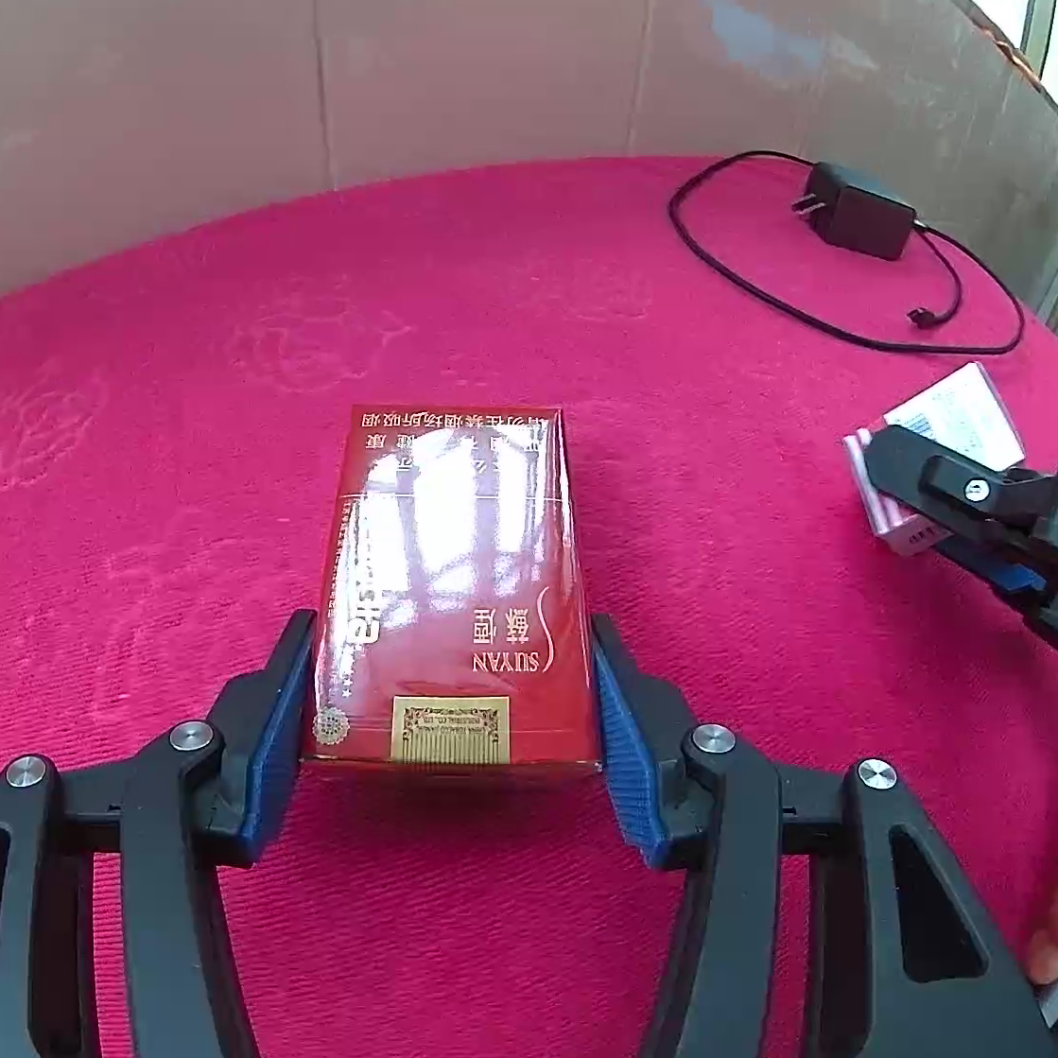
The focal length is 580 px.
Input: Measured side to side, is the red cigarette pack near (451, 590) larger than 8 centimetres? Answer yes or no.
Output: no
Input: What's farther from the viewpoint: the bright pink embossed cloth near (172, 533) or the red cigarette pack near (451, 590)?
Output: the bright pink embossed cloth
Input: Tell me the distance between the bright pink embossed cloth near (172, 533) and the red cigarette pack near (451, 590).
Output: around 7.8 centimetres
